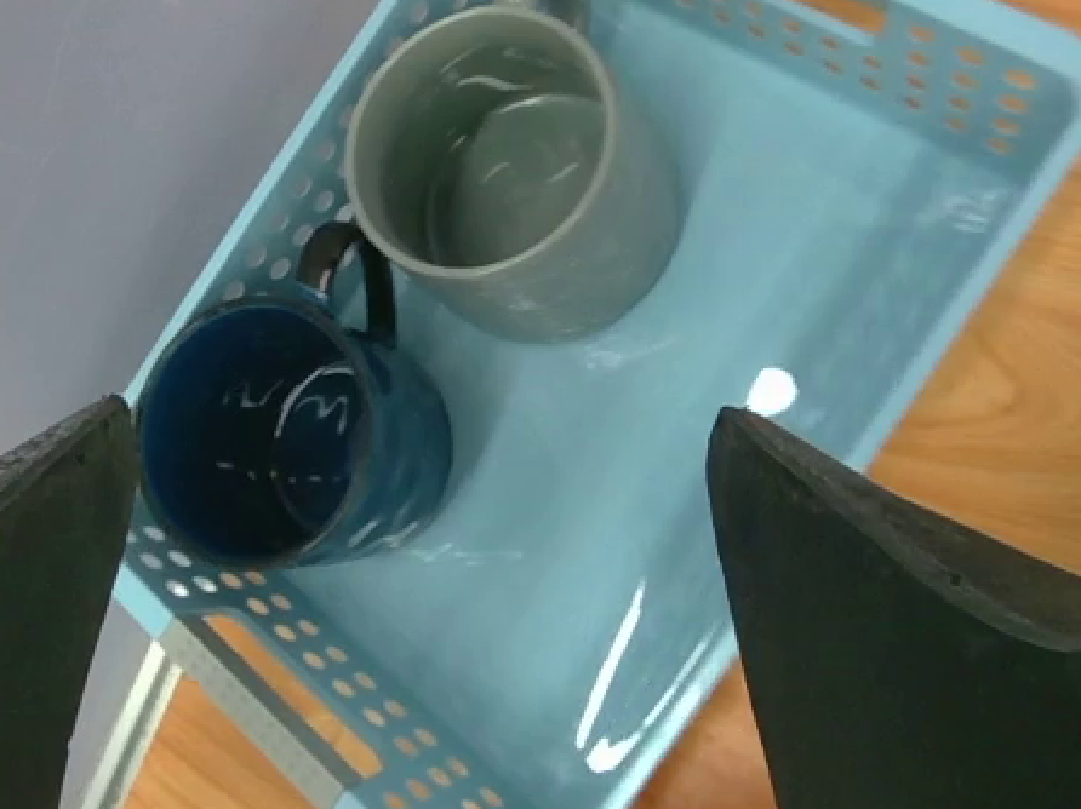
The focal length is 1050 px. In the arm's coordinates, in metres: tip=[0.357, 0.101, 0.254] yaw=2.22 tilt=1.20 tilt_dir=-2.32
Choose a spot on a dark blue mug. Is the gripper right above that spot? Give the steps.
Dark blue mug: at (294, 415)
Going straight down, the gripper lands at: (691, 528)
Error right in the picture ≈ -0.141 m
Error up in the picture ≈ 0.042 m
Picture right, in the arm's axes = (cos(yaw), sin(yaw)) = (cos(2.22), sin(2.22)) = (-0.605, 0.797)
Picture up, in the arm's axes = (-sin(yaw), cos(yaw)) = (-0.797, -0.605)
Move = error right × picture right + error up × picture up = -0.141 × (-0.605, 0.797) + 0.042 × (-0.797, -0.605) = (0.052, -0.138) m
Goal = tip + move = (0.357, 0.101) + (0.052, -0.138) = (0.409, -0.037) m
Length of the move = √(0.052² + (-0.138)²) = 0.147 m
Lined up (within 0.02 m)? 0.147 ≥ 0.02, so no
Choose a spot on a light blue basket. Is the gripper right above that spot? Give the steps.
Light blue basket: at (515, 645)
Going straight down, the gripper lands at: (691, 528)
Error right in the picture ≈ -0.064 m
Error up in the picture ≈ -0.040 m
Picture right, in the arm's axes = (cos(yaw), sin(yaw)) = (cos(2.22), sin(2.22)) = (-0.605, 0.797)
Picture up, in the arm's axes = (-sin(yaw), cos(yaw)) = (-0.797, -0.605)
Move = error right × picture right + error up × picture up = -0.064 × (-0.605, 0.797) + (-0.040) × (-0.797, -0.605) = (0.071, -0.027) m
Goal = tip + move = (0.357, 0.101) + (0.071, -0.027) = (0.428, 0.074) m
Length of the move = √(0.071² + (-0.027)²) = 0.076 m
Lined up (within 0.02 m)? 0.076 ≥ 0.02, so no
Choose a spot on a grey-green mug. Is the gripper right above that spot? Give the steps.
Grey-green mug: at (515, 202)
Going straight down, the gripper lands at: (691, 528)
Error right in the picture ≈ -0.057 m
Error up in the picture ≈ 0.121 m
Picture right, in the arm's axes = (cos(yaw), sin(yaw)) = (cos(2.22), sin(2.22)) = (-0.605, 0.797)
Picture up, in the arm's axes = (-sin(yaw), cos(yaw)) = (-0.797, -0.605)
Move = error right × picture right + error up × picture up = -0.057 × (-0.605, 0.797) + 0.121 × (-0.797, -0.605) = (-0.062, -0.119) m
Goal = tip + move = (0.357, 0.101) + (-0.062, -0.119) = (0.295, -0.018) m
Length of the move = √((-0.062)² + (-0.119)²) = 0.134 m
Lined up (within 0.02 m)? 0.134 ≥ 0.02, so no
